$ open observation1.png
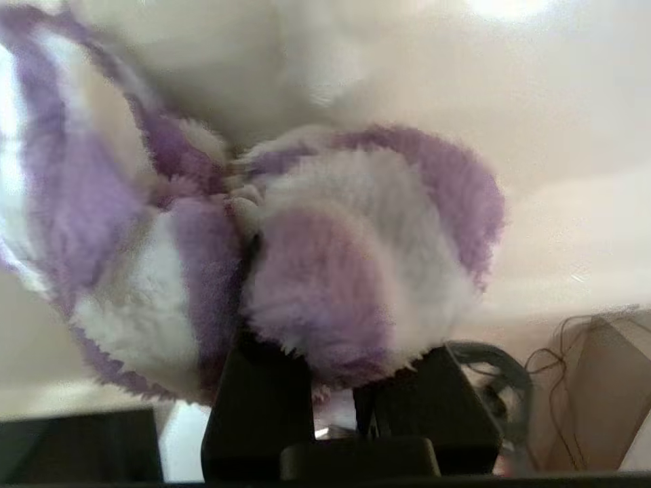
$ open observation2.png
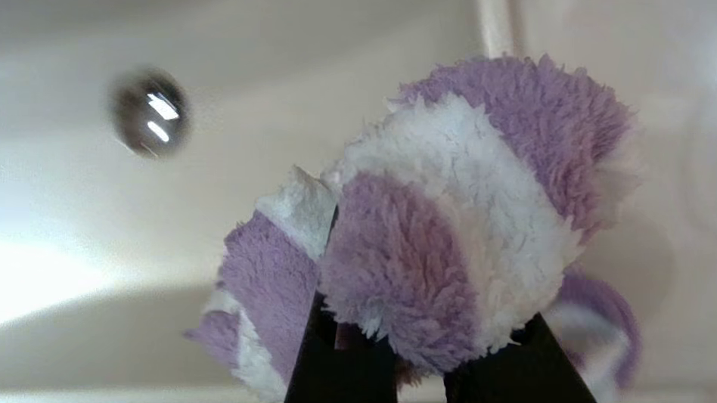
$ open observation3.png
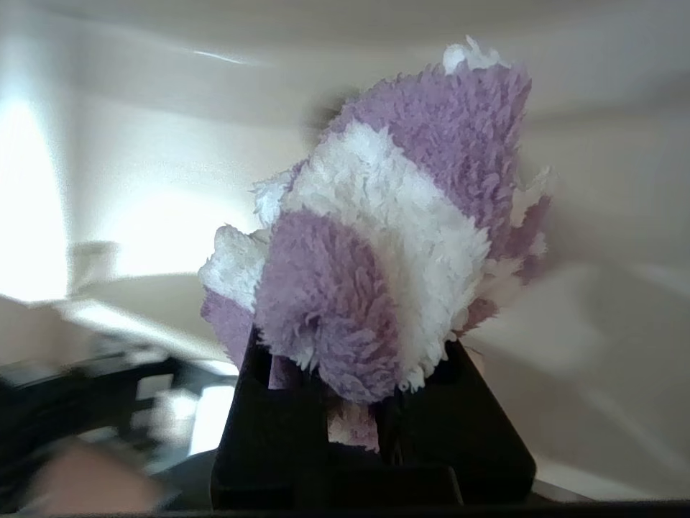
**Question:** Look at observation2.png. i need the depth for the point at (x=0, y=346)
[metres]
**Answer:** 0.465

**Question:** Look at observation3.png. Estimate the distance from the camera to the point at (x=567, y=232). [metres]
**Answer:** 0.357

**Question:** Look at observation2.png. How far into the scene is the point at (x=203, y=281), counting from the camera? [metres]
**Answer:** 0.452

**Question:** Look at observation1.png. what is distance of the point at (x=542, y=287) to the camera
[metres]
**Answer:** 0.217

